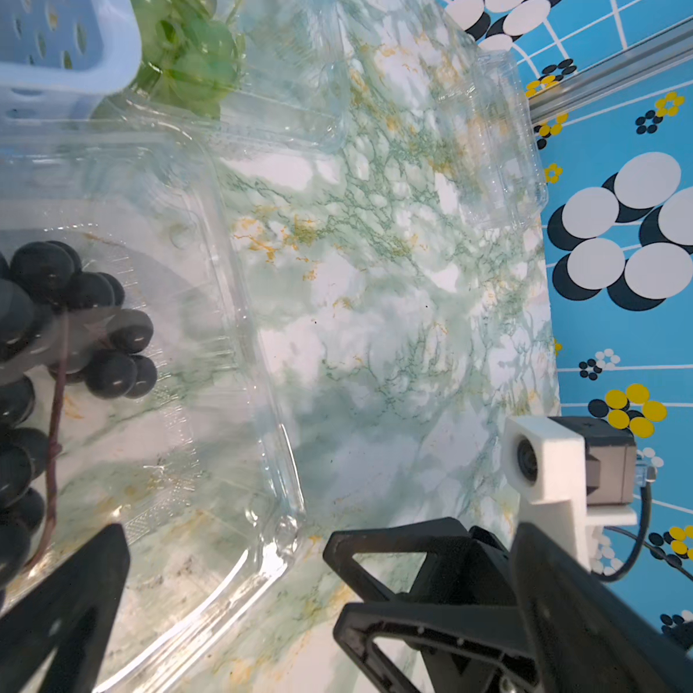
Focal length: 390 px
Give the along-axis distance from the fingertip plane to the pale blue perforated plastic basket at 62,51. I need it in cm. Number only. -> 9.5
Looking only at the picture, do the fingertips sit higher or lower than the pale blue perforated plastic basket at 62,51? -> lower
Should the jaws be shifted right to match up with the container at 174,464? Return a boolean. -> false
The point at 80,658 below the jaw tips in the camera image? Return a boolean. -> true
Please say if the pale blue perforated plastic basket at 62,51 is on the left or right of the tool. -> left
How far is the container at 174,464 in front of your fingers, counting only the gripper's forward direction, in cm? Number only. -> 8.4
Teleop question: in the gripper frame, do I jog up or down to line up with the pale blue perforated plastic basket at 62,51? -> up
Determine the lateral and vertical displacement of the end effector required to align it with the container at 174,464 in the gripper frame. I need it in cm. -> left by 7.0 and down by 6.1
